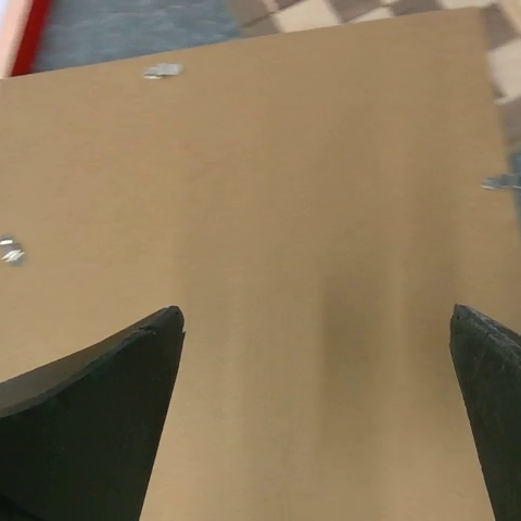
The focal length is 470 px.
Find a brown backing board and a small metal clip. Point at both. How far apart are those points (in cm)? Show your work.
Brown backing board: pixel (248, 190), depth ≈ 26.4 cm
Small metal clip: pixel (162, 71), depth ≈ 28.4 cm
Gap in the image plane ≈ 9.4 cm
Depth gap = 28.4 - 26.4 = 2.0 cm
Distance = √(gap in the image plane² + depth gap²) = √(9.4² + 2.0²) = 9.6 cm
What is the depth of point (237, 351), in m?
0.248
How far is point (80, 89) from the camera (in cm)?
28.7
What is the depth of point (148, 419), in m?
0.120
